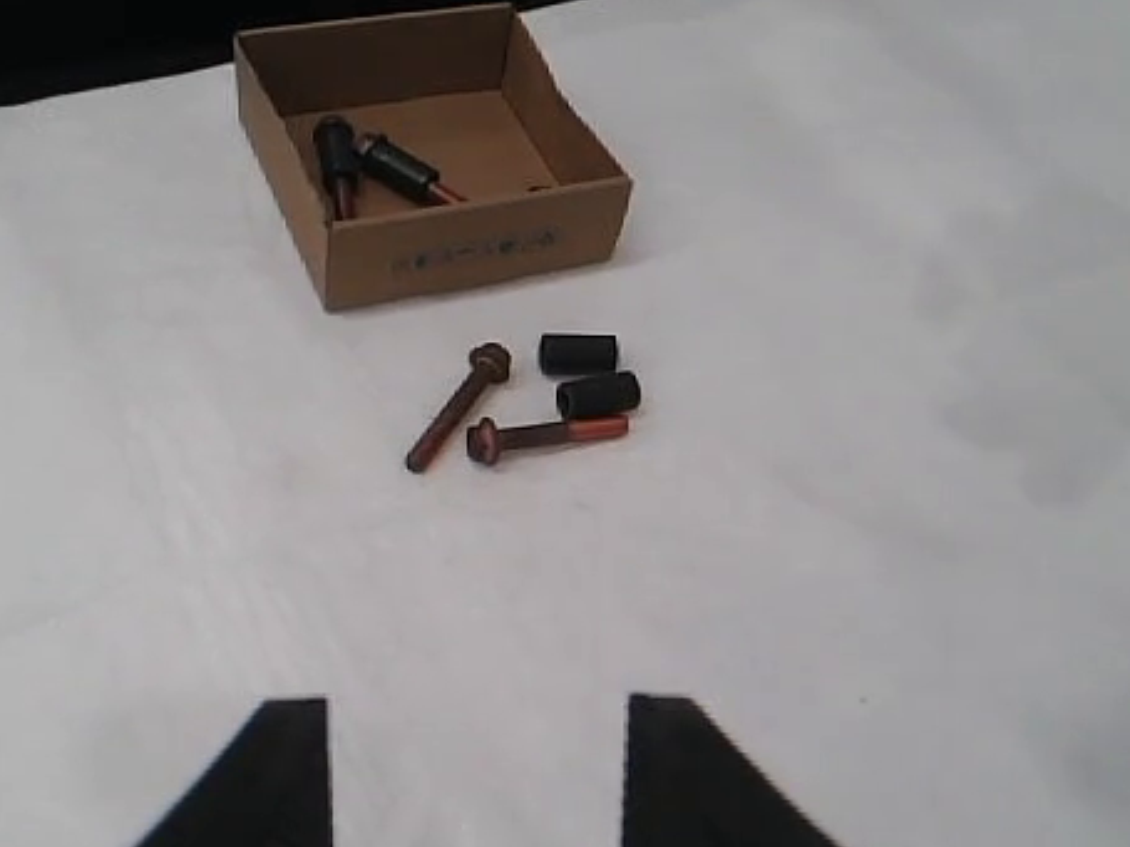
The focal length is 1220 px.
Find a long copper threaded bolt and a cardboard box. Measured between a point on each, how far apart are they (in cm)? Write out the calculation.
Long copper threaded bolt: pixel (492, 363), depth ≈ 52.0 cm
Cardboard box: pixel (453, 85), depth ≈ 64.3 cm
Gap across the image ≈ 15.6 cm
Depth gap = 64.3 - 52.0 = 12.3 cm
Straight-line distance = sqrt(gap across the image^2 + depth gap^2) = sqrt(15.6^2 + 12.3^2) = 19.9 cm
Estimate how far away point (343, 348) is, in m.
0.530
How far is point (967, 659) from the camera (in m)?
0.474
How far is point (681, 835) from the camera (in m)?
0.094
